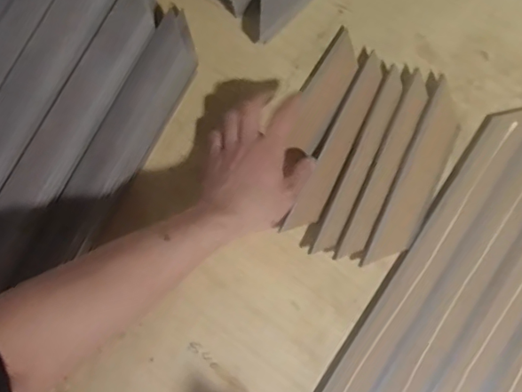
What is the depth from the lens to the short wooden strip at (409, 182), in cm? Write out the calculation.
Edges: (444, 79), (365, 265)
Physical size across the view ≈ 21.7 cm
Apparent size = √((444 − 365)² + (265 − 79)²) = 202 px
Focal length ≈ 520 px
Distance = focal length × physical size ÷ apparent size = 520 × 21.7 ÷ 202 = 55.9 cm
